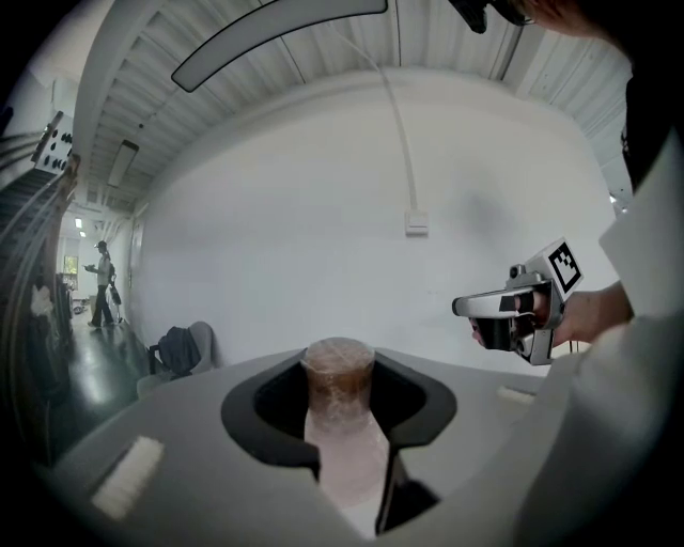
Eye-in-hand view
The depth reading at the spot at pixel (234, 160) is 87.7 centimeters.
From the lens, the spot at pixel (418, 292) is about 59.0 centimeters away.
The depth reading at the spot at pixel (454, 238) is 55.9 centimeters.
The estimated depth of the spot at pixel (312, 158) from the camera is 72.4 centimeters.
